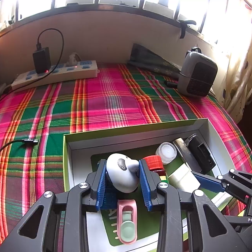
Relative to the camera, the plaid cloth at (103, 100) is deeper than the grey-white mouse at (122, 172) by 12.2 centimeters.
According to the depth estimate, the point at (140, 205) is 11.7 centimeters from the camera.
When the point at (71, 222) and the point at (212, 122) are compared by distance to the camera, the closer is the point at (71, 222).
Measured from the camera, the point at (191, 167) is 14.9 centimeters away.
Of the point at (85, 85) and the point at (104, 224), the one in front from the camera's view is the point at (104, 224).
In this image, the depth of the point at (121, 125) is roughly 19.5 centimeters.
